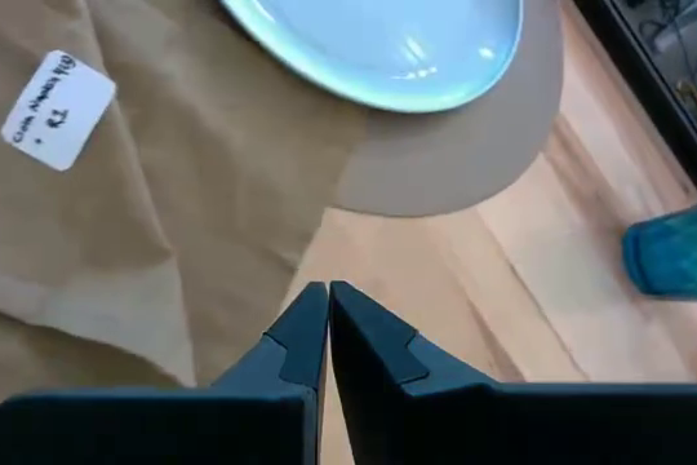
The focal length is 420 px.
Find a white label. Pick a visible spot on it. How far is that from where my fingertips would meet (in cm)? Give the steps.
Where the fingertips would meet: pixel (341, 305), depth ≈ 10.9 cm
White label: pixel (57, 110), depth ≈ 20.9 cm
Ahead = object depth - fingertip depth = 20.9 - 10.9 = 10.0 cm
Right of the fingertips ≈ -13.2 cm
Down from the fingertips ≈ -8.0 cm
Total distance = √(ahead² + right² + down²) = √(10.0² + (-13.2)² + (-8.0)²) = 18.4 cm
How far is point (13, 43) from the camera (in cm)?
20.9
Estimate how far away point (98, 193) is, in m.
0.208
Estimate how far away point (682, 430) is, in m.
0.035
